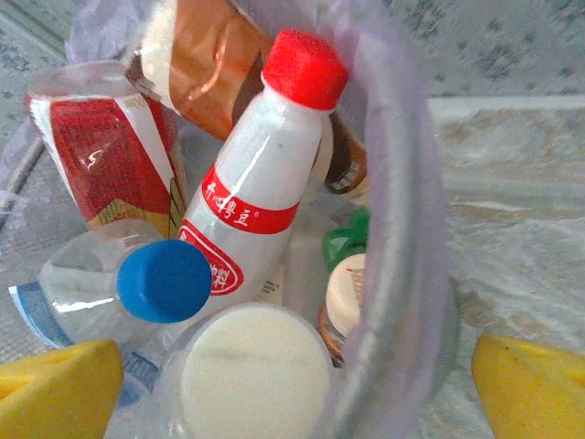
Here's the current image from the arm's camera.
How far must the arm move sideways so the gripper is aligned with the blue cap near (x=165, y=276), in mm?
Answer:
For the blue cap near (x=165, y=276): 45 mm left.
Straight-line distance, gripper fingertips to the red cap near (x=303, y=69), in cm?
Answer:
About 9.2 cm from the red cap near (x=303, y=69).
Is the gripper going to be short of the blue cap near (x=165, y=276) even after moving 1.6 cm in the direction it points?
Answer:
yes
